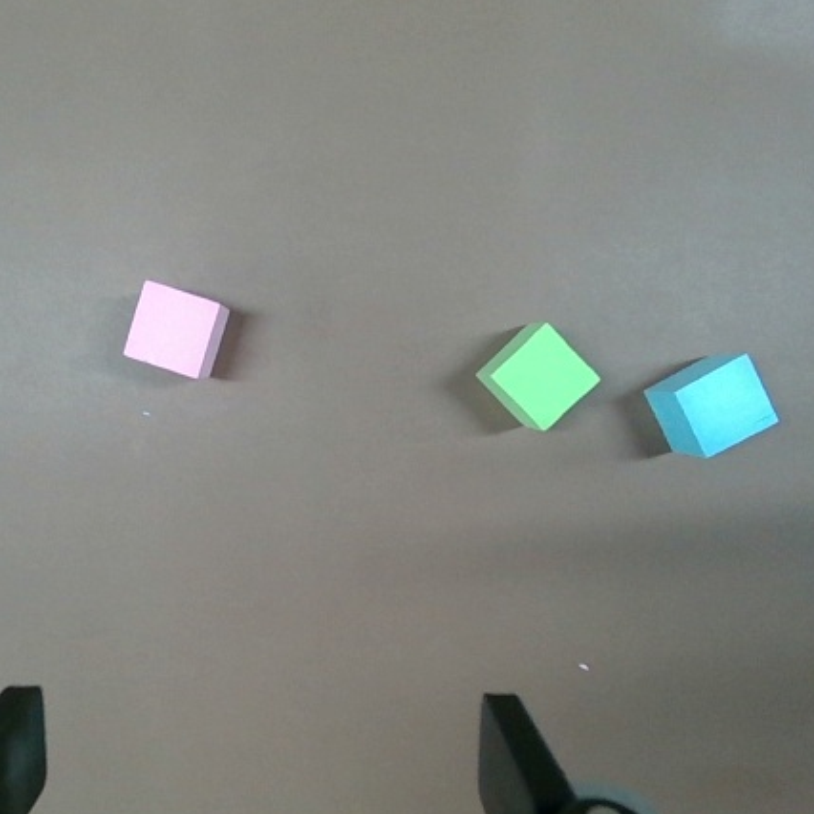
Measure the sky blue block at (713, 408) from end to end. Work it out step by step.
Real span ≈ 7.0 cm
Endpoints: (691, 365), (732, 445)
Apparent span = √((732 - 691)² + (445 - 365)²) = 90 px
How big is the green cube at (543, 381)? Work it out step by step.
Real span ≈ 6.9 cm
Endpoints: (507, 344), (569, 409)
Apparent span = √((569 - 507)² + (409 - 344)²) = 90 px
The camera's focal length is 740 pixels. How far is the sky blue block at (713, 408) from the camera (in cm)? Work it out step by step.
Depth = focal length · real span / apparent span = 740 · 7.0 / 90 = 57.6 cm
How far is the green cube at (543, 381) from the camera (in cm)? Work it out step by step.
Depth = focal length · real span / apparent span = 740 · 6.9 / 90 = 56.7 cm
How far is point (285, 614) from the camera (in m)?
0.644
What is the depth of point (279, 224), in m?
0.615
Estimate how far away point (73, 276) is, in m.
0.622
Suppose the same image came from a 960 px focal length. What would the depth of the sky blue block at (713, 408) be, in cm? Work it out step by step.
Depth = focal length · real span / apparent span = 960 · 7.0 / 90 = 74.7 cm
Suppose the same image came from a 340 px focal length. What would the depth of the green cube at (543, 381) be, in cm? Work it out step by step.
Depth = focal length · real span / apparent span = 340 · 6.9 / 90 = 26.1 cm
